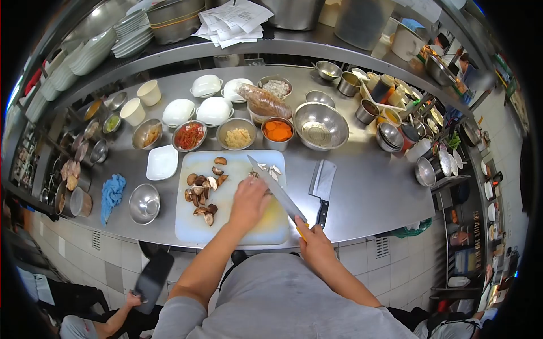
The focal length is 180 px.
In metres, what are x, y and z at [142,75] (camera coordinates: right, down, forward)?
(-1.610, -1.238, 1.546)

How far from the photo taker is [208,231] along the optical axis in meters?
0.54

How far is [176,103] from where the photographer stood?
0.68m

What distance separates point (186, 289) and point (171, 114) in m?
0.71

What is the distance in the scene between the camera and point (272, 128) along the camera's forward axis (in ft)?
2.17

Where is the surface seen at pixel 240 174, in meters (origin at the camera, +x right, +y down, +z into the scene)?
(-0.097, 0.010, 0.613)

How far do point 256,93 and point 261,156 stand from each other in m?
0.26

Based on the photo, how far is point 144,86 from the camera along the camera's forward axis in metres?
0.71

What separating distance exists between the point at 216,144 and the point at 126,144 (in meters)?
0.55

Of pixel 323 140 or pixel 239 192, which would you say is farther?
pixel 323 140

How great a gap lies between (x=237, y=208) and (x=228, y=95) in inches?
21.55

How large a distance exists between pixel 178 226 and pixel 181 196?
0.357 feet

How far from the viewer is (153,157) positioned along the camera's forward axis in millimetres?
616

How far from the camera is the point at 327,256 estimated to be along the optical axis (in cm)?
37.1

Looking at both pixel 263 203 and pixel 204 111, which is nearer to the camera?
pixel 263 203

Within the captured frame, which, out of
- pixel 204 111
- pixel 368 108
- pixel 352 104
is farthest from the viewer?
pixel 352 104

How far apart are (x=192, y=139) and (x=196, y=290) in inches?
22.45

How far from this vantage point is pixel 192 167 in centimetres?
61.8

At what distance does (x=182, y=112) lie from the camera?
0.69 m

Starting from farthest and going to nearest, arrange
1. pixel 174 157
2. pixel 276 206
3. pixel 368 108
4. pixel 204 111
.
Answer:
pixel 368 108, pixel 204 111, pixel 174 157, pixel 276 206

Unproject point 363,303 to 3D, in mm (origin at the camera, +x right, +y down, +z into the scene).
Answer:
(232, 321, 286)

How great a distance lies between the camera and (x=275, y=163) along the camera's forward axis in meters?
0.64
